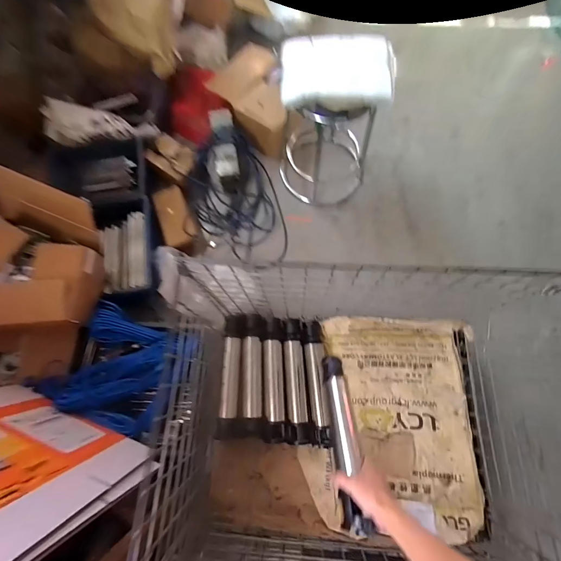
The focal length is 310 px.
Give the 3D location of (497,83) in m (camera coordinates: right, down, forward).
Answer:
(1.190, -1.083, 1.675)

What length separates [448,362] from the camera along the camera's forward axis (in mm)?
974

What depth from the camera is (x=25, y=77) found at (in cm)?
150.3

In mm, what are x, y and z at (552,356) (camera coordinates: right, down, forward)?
(552, 155, 620)

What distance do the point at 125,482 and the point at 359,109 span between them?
3.896ft

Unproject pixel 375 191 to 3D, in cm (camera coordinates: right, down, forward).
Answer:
(43.9, -41.2, 140.7)

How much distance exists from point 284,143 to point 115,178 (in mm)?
929

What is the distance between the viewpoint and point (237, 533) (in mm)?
845

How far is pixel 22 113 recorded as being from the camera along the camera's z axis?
155.9 centimetres

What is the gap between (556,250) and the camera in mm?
1423

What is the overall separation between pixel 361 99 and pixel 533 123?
1257 mm

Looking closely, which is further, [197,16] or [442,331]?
[197,16]

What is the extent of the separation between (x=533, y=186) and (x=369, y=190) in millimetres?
740

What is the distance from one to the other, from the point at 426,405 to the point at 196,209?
1169 mm

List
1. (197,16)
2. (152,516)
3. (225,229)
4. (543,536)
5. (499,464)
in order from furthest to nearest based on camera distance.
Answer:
1. (197,16)
2. (225,229)
3. (499,464)
4. (543,536)
5. (152,516)

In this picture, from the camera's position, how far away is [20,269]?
3.158ft

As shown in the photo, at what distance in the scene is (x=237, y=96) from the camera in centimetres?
137.0

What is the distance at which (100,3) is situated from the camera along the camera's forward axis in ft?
4.07

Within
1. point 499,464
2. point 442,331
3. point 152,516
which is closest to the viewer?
point 152,516

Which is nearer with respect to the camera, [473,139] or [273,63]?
[273,63]

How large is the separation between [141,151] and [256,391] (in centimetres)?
113.5

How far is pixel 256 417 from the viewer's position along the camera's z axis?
0.90 m

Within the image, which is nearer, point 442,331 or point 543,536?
point 543,536
